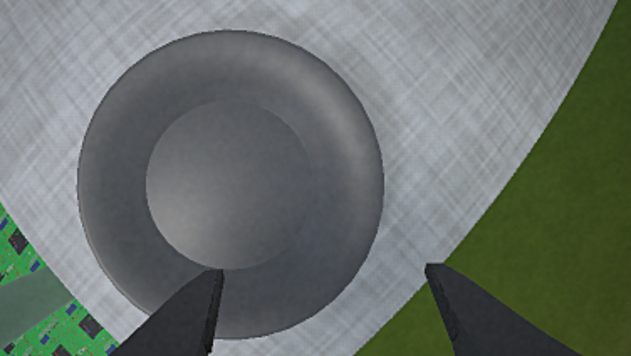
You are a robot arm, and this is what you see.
> What's the depth of the plate at (x=232, y=180) in this frame (mm)? Reply in plain English.
Its depth is about 196 millimeters.
> From this vantage point, how far off is pixel (x=304, y=109) (mm)? Reply in plain English.
Approximately 198 millimeters.
> distance from camera to pixel (x=47, y=57) (mm)? Reply in plain English.
Approximately 179 millimeters.
> is pixel (x=0, y=282) nearer to camera compared to pixel (x=106, y=167)
True or false?
false
> Looking at this photo, what's the depth of pixel (x=264, y=185) (mm)? Reply in plain English.
Roughly 199 millimeters from the viewpoint.
